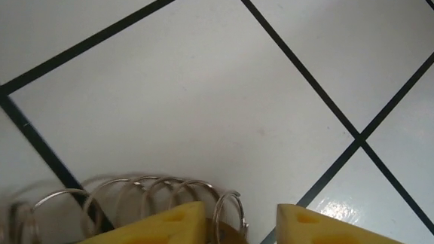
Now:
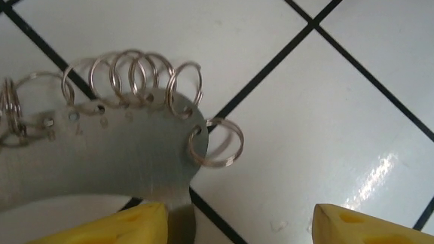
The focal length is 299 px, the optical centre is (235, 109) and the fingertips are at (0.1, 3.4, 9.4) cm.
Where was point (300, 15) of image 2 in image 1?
[346, 129]
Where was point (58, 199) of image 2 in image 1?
out of view
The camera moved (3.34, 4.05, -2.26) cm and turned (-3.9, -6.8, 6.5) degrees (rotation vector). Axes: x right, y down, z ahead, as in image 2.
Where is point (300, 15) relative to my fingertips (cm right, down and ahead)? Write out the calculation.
In image 1: (346, 129)
Lens distortion: small
Without the rotation = (346, 129) rotated by (3.9, 6.8, -6.5) degrees = (389, 94)
Parallax in x = 389 - 300 = 89 px
Pixels from centre = 389 - 235 = 154 px
Depth = (focal length * move right - pixels from centre * move ahead) / parallax = (299 * 3.34 - 154 * (-2.26)) / 89 = (998.66 - (-348.04)) / 89 = 1346.7 / 89 = 15.1 cm
Right of the camera = (x - centre x) * depth / focal length = (300 - 235) * 15.1 / 299 = 3.3 cm
Down from the camera = (y - centre y) * depth / focal length = (15 - 109) * 15.1 / 299 = -4.7 cm
From the fingertips = (right, down, depth) - fingertips = (3.3, -4.7, 15.1) - (0.1, 3.4, 9.4) = (3.2, -8.1, 5.7) cm
Is that point where the fingertips would close? no
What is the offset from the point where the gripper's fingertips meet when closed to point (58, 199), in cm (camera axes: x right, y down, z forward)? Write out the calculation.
In image 1: out of view, so can't triangulate
Depth by eye ~ 11.5 cm
Right of the camera = (x - centre x) * depth / focal length = (58 - 235) * 11.5 / 299 = -6.8 cm
Down from the camera = (y - centre y) * depth / focal length = (199 - 109) * 11.5 / 299 = 3.5 cm
From the fingertips = (right, down, depth) - fingertips = (-6.8, 3.5, 11.5) - (0.1, 3.4, 9.4) = (-6.9, 0.1, 2.1) cm
Is that point where the fingertips would close? no
